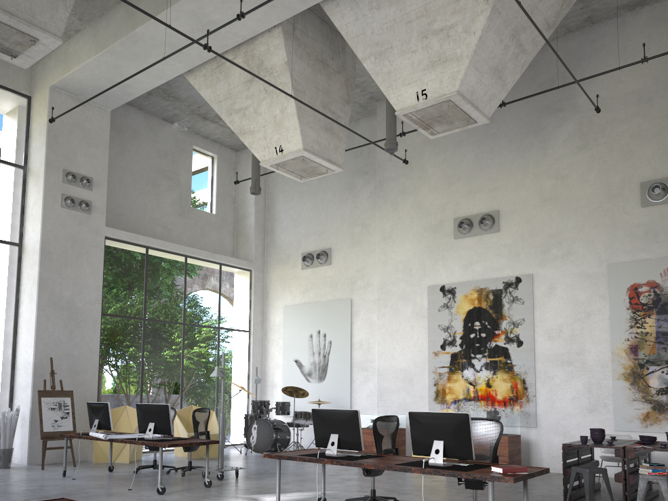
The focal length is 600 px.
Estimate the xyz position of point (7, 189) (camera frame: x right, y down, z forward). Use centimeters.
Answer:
(-1412, -259, 2632)

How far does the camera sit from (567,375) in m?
11.0

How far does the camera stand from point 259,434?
1321 cm

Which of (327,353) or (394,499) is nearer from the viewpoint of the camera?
(394,499)

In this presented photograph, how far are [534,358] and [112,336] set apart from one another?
74.0ft

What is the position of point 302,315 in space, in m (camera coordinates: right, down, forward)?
(-0.86, 1.76, 16.01)

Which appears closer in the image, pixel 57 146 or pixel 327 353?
pixel 57 146

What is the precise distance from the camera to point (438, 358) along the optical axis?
12.7 m

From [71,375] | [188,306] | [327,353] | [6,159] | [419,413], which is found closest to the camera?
[419,413]

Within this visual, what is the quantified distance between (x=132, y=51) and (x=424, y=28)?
5.63m

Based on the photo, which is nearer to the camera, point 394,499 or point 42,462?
point 394,499

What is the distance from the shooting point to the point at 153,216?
50.8 ft

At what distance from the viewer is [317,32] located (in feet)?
39.0

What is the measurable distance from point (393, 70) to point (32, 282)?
823 cm

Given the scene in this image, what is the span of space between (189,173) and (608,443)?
496 inches

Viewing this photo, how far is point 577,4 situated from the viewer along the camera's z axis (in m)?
11.6

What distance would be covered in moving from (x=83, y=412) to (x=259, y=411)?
383 cm

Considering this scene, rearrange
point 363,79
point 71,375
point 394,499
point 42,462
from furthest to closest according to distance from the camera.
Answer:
point 363,79, point 71,375, point 42,462, point 394,499

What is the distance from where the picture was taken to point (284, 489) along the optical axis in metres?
8.65

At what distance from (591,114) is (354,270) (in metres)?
6.34

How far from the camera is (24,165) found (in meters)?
13.1

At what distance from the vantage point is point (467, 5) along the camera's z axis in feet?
29.9

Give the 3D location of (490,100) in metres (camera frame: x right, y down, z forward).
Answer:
(2.51, -2.37, 9.98)
